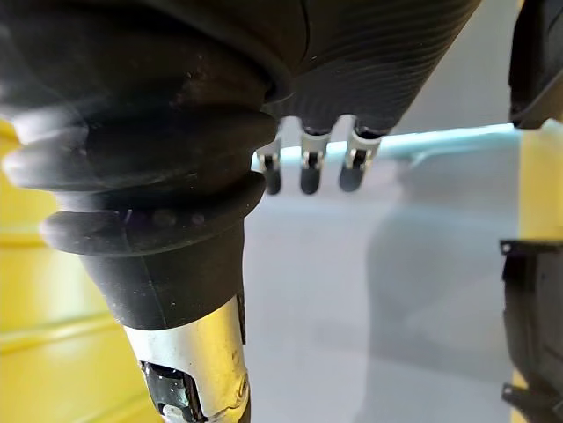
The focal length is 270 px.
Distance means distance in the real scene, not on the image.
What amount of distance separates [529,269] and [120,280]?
0.798 ft

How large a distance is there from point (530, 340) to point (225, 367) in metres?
0.21

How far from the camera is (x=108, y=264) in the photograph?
0.213 feet

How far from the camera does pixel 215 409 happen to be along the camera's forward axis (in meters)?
0.09

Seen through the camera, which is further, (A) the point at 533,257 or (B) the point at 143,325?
(A) the point at 533,257

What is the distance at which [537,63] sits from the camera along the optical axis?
15.5cm

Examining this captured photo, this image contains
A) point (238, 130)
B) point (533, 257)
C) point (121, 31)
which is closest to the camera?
point (121, 31)

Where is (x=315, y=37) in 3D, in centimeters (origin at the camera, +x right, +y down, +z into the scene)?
(1.0, -4.6, 6.6)

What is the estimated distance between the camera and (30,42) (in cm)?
3.7

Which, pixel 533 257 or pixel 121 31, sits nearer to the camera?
pixel 121 31

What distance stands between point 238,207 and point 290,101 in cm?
5.7

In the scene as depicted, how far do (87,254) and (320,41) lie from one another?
0.08m

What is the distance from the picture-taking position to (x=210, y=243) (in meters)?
0.07

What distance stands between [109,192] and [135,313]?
0.04m

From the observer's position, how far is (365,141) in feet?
0.49

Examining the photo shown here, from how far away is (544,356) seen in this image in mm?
169

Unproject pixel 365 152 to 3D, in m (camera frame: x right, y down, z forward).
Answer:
(0.055, -0.042, 0.160)

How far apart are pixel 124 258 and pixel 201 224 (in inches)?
0.81

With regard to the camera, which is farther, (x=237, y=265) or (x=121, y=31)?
(x=237, y=265)

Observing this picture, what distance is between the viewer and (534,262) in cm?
17.8

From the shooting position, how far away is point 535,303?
173mm

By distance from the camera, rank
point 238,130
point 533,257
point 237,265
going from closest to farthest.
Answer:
point 238,130
point 237,265
point 533,257

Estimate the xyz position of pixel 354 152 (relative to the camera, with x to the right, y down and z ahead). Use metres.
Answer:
(0.049, -0.043, 0.163)
